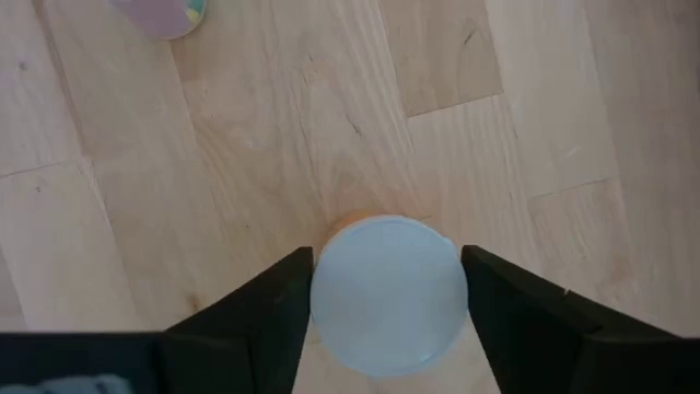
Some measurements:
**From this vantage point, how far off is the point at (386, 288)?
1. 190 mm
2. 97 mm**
2

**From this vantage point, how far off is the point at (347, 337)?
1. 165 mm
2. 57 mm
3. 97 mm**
3

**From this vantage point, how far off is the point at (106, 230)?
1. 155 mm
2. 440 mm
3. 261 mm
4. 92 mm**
1

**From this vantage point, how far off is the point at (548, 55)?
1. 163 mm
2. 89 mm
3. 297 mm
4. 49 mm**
1

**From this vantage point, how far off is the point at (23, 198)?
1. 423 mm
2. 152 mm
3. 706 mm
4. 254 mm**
2

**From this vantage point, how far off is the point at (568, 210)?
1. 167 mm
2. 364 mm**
1

